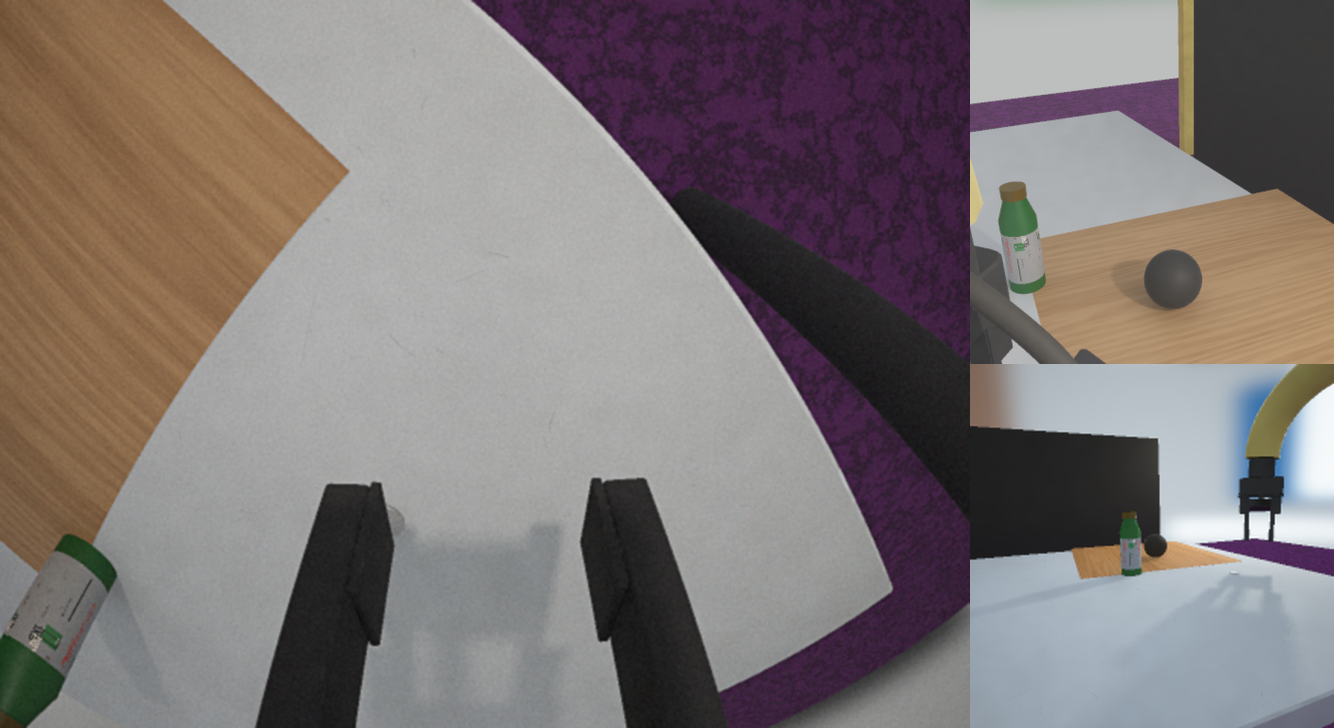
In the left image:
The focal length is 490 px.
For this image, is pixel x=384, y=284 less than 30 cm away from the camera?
yes
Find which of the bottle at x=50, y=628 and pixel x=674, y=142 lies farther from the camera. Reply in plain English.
Given the bottle at x=50, y=628 and pixel x=674, y=142, the farther one from the lens is pixel x=674, y=142.
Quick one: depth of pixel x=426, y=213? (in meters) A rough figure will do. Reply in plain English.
The camera is separated from pixel x=426, y=213 by 0.12 m.
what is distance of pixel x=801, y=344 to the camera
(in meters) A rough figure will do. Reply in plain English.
The camera is separated from pixel x=801, y=344 by 0.97 m.
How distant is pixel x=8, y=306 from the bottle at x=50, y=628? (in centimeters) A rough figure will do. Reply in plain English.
The actual distance between the bottle at x=50, y=628 and pixel x=8, y=306 is close to 17 cm.
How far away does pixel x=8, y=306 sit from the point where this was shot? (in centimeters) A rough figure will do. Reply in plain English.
Pixel x=8, y=306 has a depth from the camera of 13 cm.
